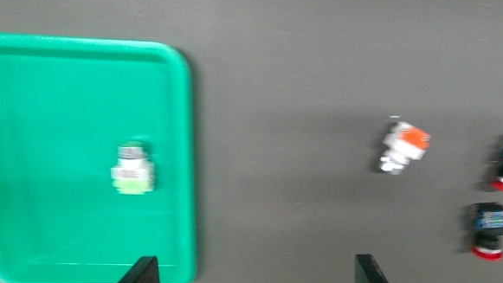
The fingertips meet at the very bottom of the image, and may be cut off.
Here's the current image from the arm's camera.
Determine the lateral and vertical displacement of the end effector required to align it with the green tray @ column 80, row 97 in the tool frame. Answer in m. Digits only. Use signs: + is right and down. [-0.233, -0.106]
